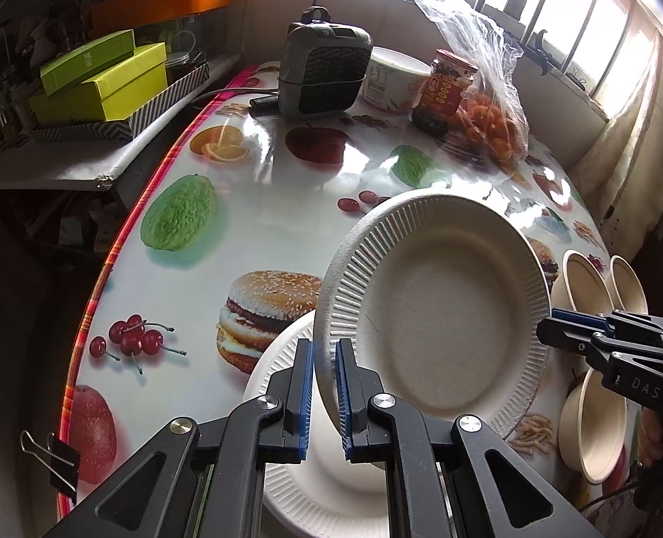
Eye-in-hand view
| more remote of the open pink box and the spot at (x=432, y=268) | Not in this picture |
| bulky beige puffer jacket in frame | False |
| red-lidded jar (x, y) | (x=443, y=92) |
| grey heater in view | True |
